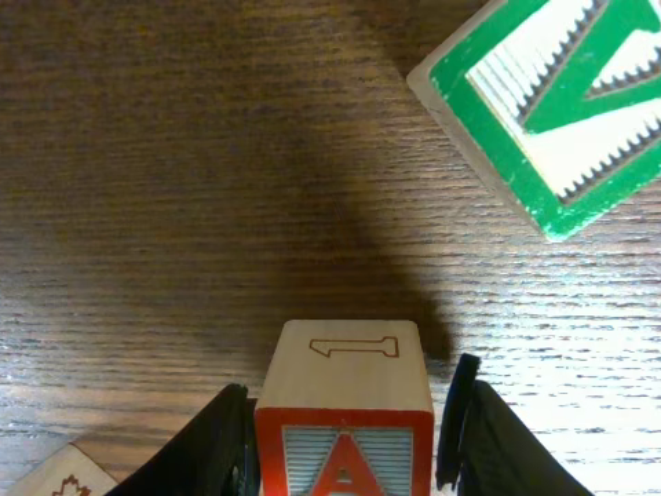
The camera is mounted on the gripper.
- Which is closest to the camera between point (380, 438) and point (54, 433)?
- Point (380, 438).
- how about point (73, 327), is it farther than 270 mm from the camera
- No.
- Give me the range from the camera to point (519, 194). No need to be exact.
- Roughly 61 mm.
